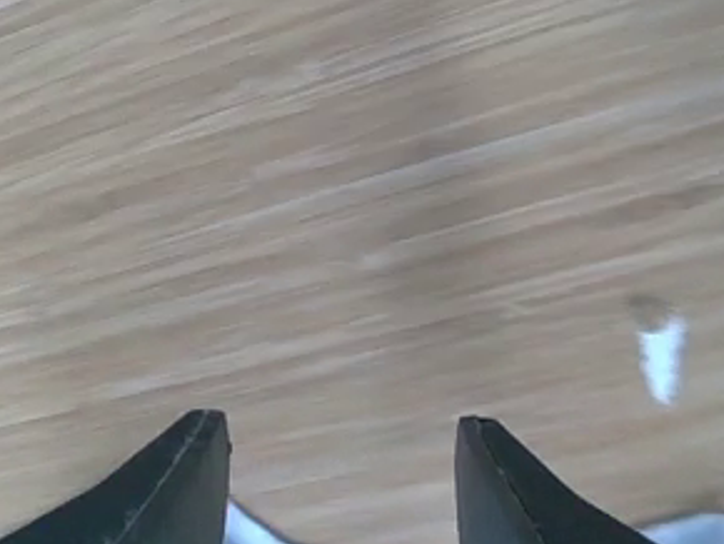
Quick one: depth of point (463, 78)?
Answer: 24.1 cm
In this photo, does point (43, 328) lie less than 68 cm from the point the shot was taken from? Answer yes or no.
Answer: yes
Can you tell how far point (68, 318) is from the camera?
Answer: 27.3 cm
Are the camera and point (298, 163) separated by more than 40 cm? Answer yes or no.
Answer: no
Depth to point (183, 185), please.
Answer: 26.2 cm
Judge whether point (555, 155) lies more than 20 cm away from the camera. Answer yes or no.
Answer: yes
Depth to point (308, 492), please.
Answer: 25.5 cm
